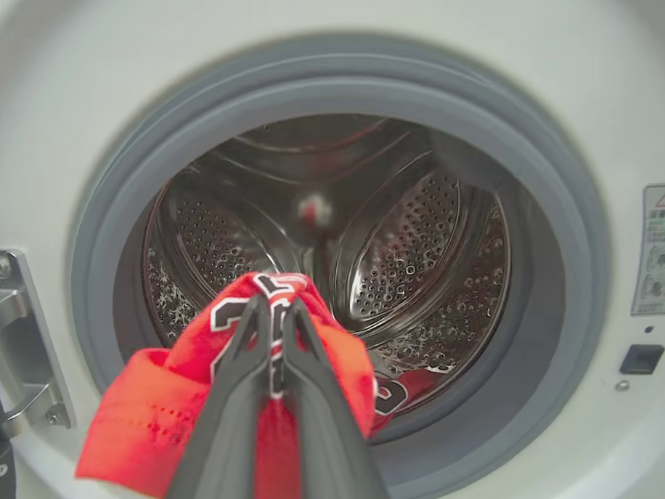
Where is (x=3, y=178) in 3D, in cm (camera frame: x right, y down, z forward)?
(-16.6, -3.7, 15.8)

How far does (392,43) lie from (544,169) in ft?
0.307

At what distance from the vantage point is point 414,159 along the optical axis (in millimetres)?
513

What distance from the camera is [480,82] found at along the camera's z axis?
0.166 meters

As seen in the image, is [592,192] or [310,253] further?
[310,253]

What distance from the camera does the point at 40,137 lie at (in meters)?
0.153

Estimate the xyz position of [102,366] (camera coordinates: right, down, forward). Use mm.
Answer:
(-148, 75, 206)

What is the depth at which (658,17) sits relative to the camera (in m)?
0.152

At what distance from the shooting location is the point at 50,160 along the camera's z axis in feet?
0.524

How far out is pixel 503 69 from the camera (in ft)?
0.531

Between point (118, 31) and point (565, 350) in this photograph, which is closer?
point (118, 31)

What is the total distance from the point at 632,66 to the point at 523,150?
0.160ft

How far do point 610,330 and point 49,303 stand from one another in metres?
0.329

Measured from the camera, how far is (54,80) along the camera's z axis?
5.64 inches

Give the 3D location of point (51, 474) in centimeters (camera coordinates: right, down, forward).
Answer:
(-20.3, 16.4, 21.8)

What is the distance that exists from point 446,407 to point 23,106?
31.9cm

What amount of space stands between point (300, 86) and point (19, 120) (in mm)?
132

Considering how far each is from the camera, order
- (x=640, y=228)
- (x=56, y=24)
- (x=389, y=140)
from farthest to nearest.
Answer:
(x=389, y=140)
(x=640, y=228)
(x=56, y=24)

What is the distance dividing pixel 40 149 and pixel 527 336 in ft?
0.968

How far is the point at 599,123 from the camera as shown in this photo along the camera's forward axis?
0.171 meters

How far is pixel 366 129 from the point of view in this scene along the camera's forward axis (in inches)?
18.82

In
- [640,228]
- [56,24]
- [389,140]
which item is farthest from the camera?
[389,140]

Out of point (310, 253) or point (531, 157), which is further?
point (310, 253)
